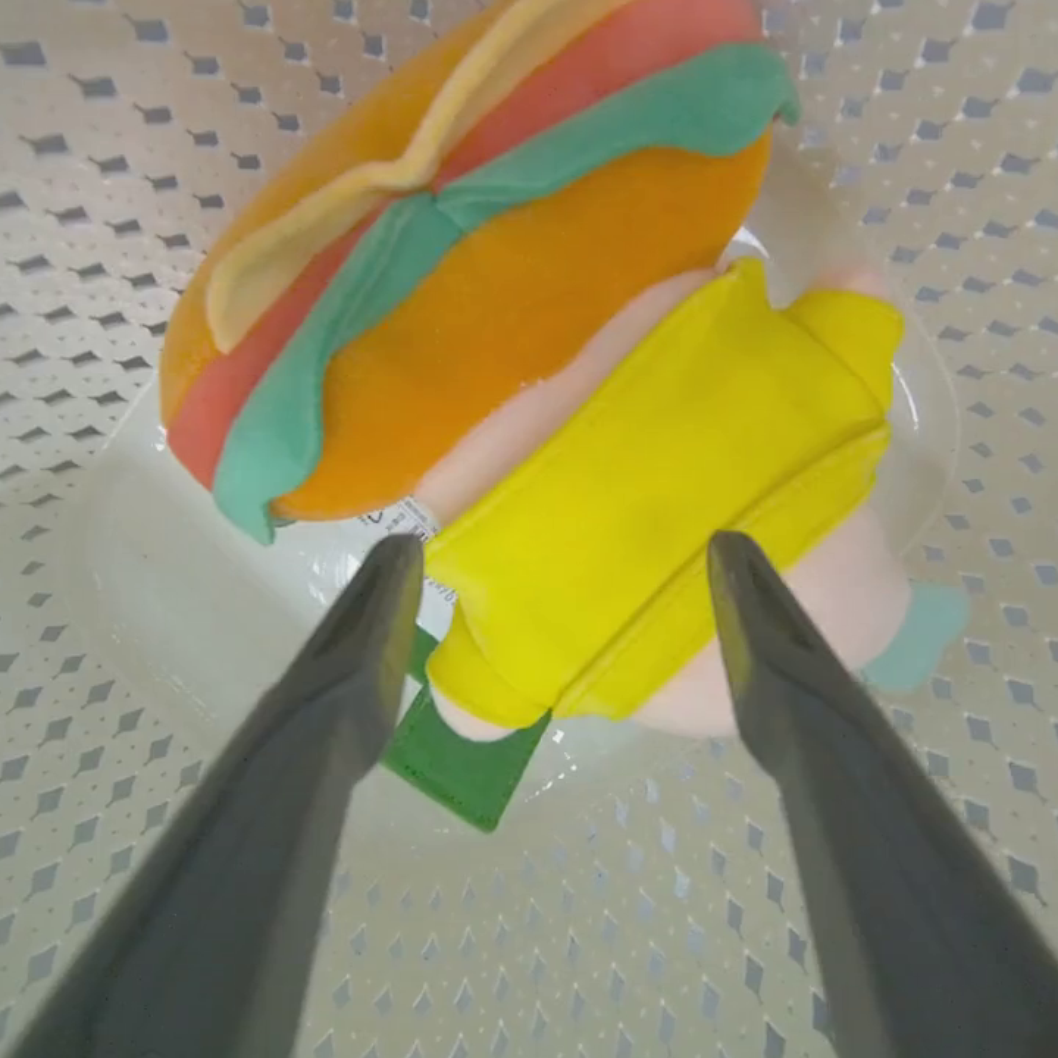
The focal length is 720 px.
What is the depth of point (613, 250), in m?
0.123
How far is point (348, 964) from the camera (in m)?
0.219
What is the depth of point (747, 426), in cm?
12.9
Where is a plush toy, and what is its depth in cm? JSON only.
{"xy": [466, 340], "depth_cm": 12.1}
